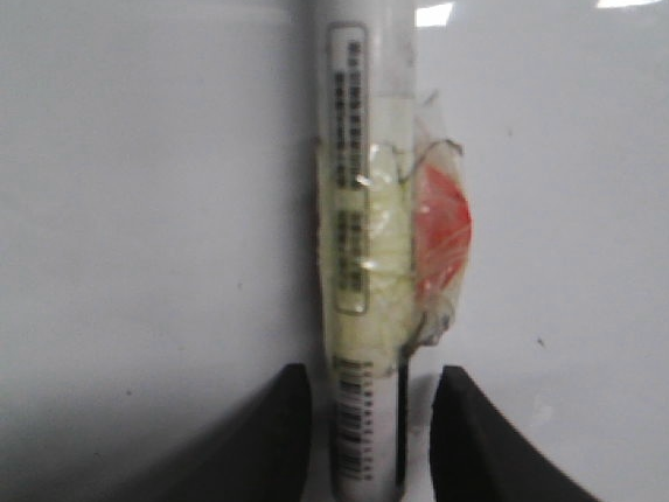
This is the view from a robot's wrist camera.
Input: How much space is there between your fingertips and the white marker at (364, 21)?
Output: I'd put it at 7.4 cm.
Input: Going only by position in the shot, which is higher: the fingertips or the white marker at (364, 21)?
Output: The white marker at (364, 21) is higher in the shot.
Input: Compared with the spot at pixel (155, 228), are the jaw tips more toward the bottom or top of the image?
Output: The jaw tips are nearer the bottom of the image than the spot at pixel (155, 228).
